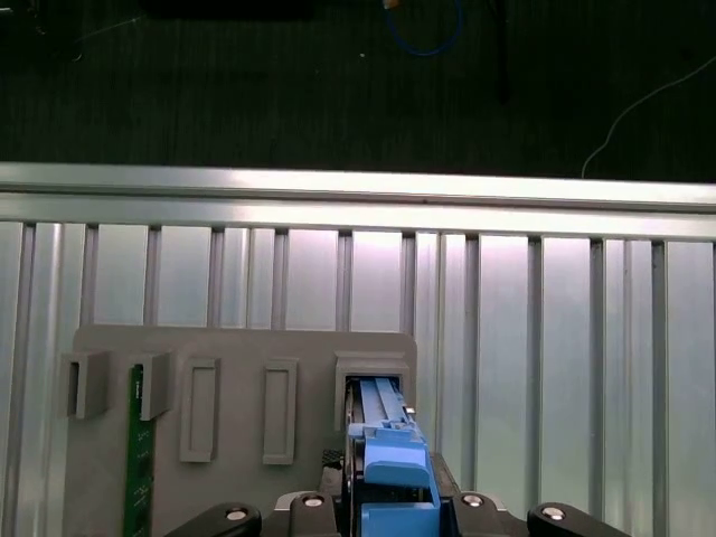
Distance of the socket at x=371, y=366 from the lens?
23.7 centimetres.

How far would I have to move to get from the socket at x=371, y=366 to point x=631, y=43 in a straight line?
130.4 centimetres.

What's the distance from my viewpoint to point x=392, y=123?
112.4 centimetres.

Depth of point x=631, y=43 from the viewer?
113.0 centimetres.

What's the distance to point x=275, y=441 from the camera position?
25.1 centimetres.

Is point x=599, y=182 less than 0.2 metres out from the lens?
No.

